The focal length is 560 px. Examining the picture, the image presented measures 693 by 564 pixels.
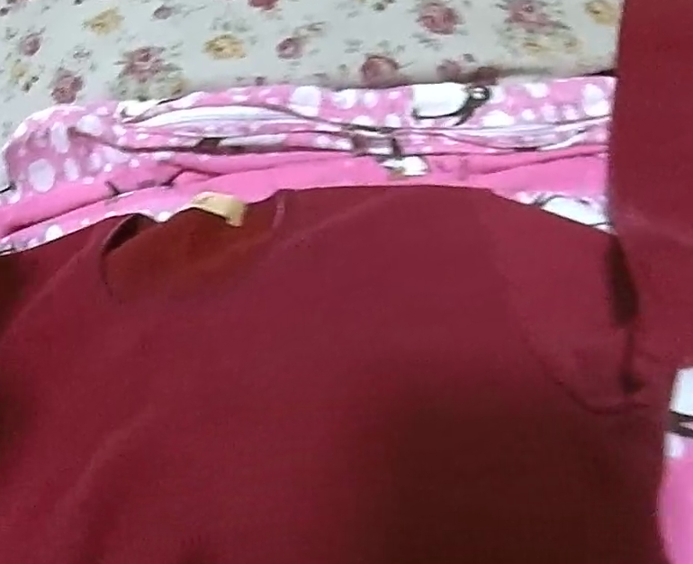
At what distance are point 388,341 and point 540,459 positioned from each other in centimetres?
7.7

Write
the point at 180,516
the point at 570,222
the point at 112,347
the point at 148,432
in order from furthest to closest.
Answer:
the point at 570,222, the point at 112,347, the point at 148,432, the point at 180,516

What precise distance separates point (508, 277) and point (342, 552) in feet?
0.450

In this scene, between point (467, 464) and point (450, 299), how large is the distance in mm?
80

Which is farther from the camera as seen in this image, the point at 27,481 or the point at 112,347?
the point at 112,347

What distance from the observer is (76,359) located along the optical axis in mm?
226

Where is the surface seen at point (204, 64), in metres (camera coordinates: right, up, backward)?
(-0.089, 0.151, -0.344)

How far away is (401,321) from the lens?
219mm

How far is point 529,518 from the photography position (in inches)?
5.54

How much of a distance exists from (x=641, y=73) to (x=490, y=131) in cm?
11.9

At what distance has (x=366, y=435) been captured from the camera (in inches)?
6.97

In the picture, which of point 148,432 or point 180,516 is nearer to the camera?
point 180,516

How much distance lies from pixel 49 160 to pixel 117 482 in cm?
26.3

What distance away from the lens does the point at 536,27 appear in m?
0.335

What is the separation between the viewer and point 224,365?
0.699 feet

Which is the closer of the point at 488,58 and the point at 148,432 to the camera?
the point at 148,432

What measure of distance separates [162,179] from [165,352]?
0.171m

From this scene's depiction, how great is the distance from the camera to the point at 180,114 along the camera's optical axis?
1.069 ft

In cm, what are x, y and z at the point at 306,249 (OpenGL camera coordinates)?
(-1.9, 1.6, -26.9)

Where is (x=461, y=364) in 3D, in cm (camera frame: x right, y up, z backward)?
(4.2, -2.9, -19.6)

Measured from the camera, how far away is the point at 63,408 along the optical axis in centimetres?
20.2

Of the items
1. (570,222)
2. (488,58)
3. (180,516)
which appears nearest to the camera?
(180,516)

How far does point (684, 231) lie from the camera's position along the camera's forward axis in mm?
246
